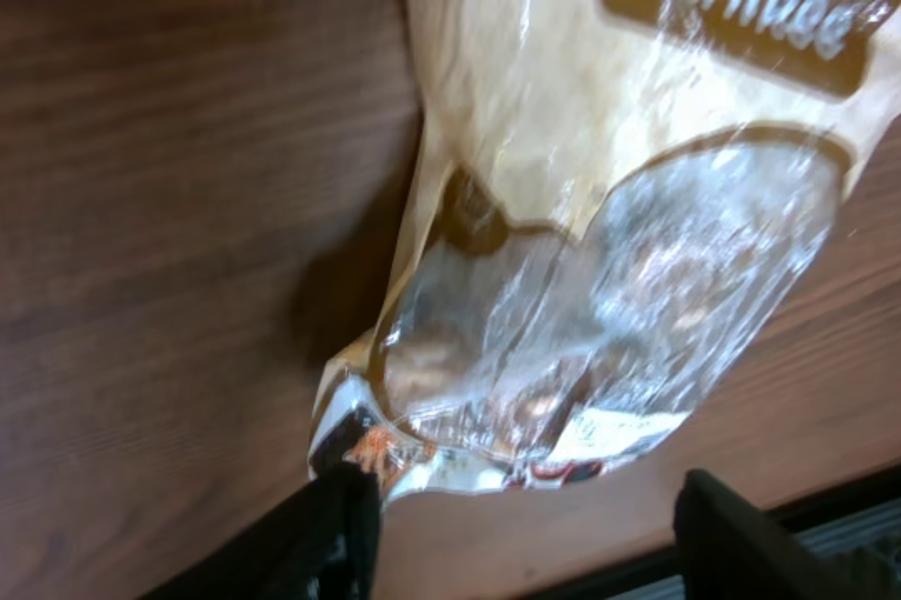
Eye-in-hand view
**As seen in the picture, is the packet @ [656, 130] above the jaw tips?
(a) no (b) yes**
(b) yes

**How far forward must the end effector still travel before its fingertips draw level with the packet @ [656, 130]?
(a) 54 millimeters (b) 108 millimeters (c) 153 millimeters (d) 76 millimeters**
(a) 54 millimeters

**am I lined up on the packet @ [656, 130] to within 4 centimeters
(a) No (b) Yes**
(a) No

